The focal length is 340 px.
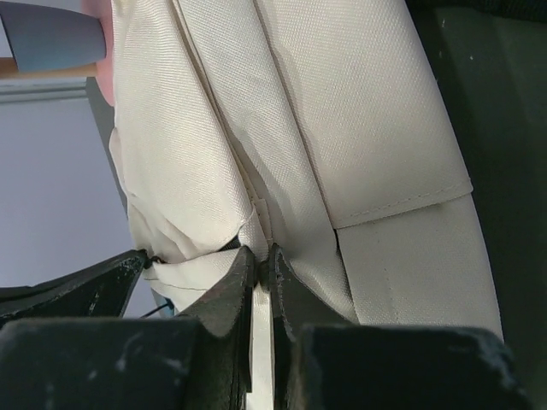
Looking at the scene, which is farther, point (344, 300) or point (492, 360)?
point (344, 300)

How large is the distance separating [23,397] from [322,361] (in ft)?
0.088

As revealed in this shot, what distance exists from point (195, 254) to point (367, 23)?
14.3 centimetres

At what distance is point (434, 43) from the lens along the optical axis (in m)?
0.142

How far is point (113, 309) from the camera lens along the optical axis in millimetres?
258

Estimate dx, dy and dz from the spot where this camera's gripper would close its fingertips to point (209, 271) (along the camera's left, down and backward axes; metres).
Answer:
(0.030, 0.013, -0.027)

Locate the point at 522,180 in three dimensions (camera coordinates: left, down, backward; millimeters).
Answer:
(-99, -11, -131)

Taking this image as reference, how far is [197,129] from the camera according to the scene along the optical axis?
150 mm

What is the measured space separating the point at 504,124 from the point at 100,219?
2.798 ft

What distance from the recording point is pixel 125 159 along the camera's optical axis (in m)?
0.223

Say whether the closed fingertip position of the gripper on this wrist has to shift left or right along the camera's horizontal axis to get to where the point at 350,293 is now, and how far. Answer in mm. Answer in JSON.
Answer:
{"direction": "right", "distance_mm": 37}

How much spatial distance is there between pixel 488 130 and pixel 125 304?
264mm

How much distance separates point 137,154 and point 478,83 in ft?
0.594

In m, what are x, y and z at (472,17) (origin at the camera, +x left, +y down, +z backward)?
(-0.078, -0.075, -0.130)

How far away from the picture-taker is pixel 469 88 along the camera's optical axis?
0.137m

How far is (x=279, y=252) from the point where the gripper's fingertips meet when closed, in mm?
17

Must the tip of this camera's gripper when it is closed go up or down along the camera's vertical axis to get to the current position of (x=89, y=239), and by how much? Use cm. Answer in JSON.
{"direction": "down", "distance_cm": 5.5}

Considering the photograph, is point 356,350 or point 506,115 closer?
point 356,350

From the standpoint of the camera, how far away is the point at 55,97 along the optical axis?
0.801 m

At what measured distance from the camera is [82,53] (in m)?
0.437

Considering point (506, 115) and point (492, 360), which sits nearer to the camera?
point (492, 360)

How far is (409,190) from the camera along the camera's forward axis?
0.124 meters

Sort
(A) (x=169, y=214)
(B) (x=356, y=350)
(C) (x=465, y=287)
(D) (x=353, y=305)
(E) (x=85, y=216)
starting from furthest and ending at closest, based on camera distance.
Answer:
(E) (x=85, y=216), (A) (x=169, y=214), (D) (x=353, y=305), (C) (x=465, y=287), (B) (x=356, y=350)

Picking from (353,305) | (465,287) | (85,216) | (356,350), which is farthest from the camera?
(85,216)

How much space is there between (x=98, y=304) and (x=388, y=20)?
0.846 ft

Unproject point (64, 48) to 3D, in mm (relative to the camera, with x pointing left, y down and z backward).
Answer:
(264, -202, -418)

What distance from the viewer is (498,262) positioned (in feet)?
0.479
